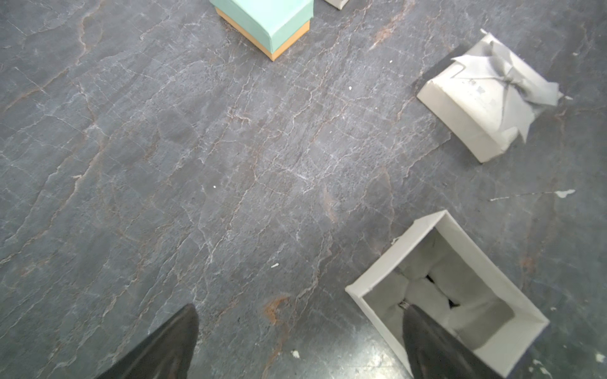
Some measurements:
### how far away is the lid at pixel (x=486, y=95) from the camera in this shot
6.3 inches

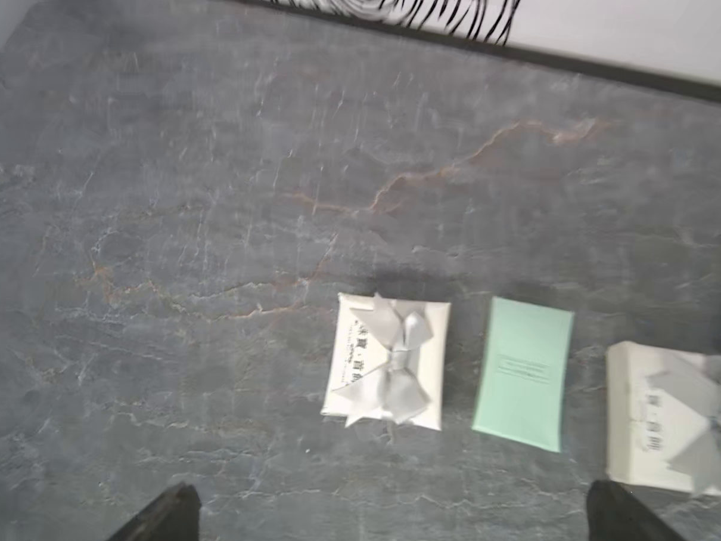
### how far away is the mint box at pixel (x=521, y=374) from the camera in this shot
9.7 inches

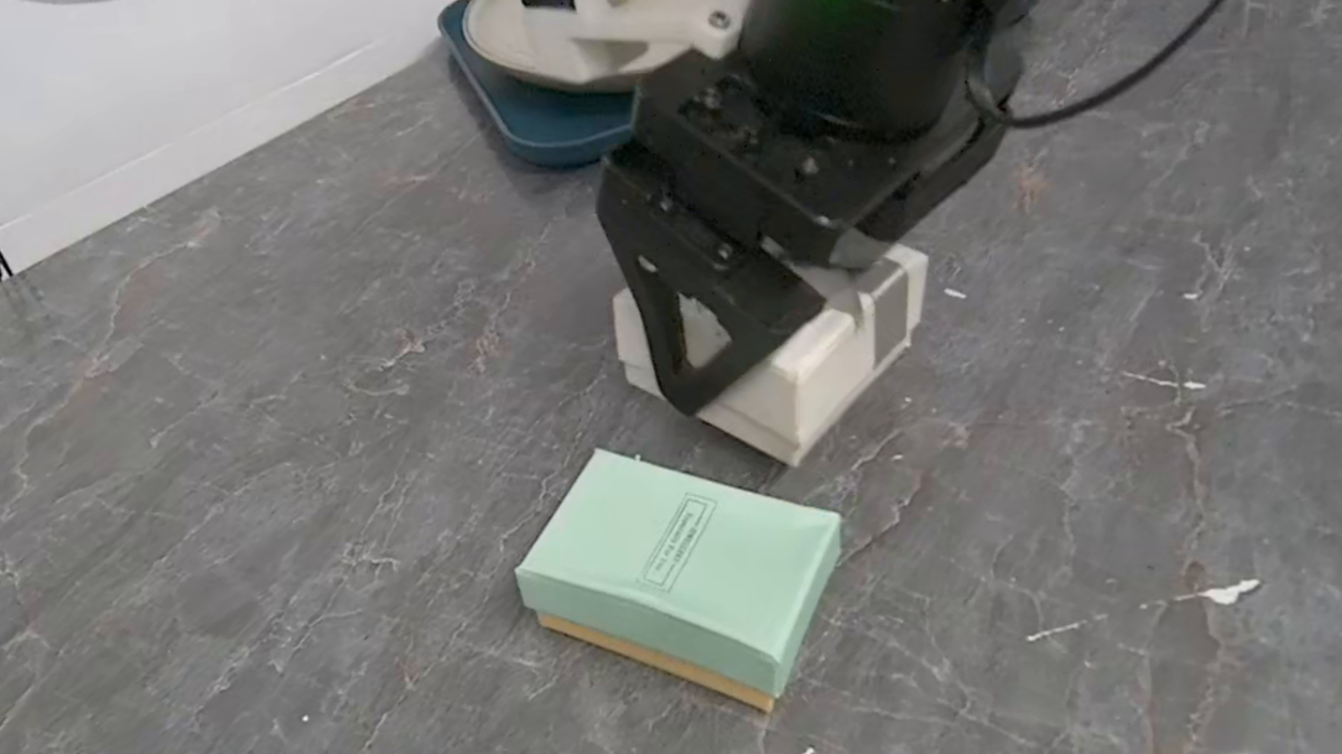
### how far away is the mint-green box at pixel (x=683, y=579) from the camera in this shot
10.7 inches

